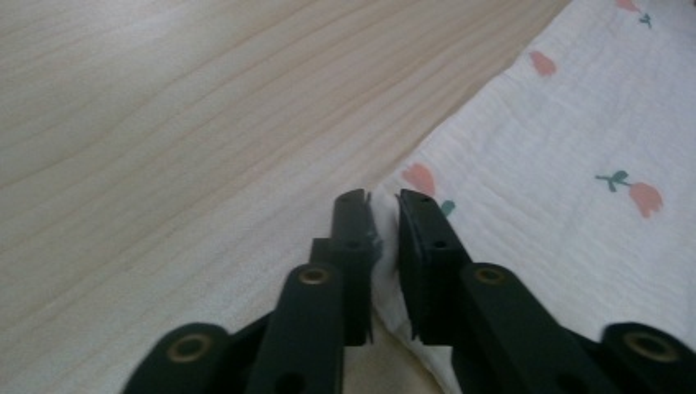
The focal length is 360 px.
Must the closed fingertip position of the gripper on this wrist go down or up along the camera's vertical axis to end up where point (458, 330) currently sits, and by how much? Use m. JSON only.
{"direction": "down", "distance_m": 0.019}

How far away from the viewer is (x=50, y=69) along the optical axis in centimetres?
11.8

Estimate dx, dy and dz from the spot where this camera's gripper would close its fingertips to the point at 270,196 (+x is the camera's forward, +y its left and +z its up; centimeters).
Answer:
(0.2, 3.5, 0.8)

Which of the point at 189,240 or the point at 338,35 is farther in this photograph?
the point at 338,35

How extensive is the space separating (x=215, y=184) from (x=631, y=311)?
0.148 m

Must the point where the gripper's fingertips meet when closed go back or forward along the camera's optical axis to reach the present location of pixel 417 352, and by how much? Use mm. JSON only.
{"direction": "back", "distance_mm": 18}

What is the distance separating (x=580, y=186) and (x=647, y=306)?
0.158 ft

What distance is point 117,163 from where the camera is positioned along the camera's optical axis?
110 mm

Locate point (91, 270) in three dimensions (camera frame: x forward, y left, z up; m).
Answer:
(0.096, 0.070, -0.020)

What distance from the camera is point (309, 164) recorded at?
123mm

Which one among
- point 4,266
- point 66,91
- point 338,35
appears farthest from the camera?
point 338,35

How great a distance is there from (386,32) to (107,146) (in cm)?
11.9

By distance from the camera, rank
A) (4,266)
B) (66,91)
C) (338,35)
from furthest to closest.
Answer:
(338,35) > (66,91) > (4,266)

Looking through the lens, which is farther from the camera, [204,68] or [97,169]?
[204,68]

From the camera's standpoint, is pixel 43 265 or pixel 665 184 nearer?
pixel 43 265

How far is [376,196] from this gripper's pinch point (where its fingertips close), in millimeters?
8

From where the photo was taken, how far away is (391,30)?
0.524ft

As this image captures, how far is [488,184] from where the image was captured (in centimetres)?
13.5

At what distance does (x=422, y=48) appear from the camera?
6.25 inches

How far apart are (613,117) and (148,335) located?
8.02 inches

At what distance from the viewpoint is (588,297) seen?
12.3 cm

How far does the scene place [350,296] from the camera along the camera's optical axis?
7.4 cm

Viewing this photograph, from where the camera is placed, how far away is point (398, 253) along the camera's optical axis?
96 millimetres

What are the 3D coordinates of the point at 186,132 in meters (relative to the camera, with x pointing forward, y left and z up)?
(0.119, 0.054, 0.022)

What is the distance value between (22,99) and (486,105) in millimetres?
167

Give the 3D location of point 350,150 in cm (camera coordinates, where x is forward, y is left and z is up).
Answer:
(12.9, -0.1, 1.7)

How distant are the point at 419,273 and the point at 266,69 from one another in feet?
0.330
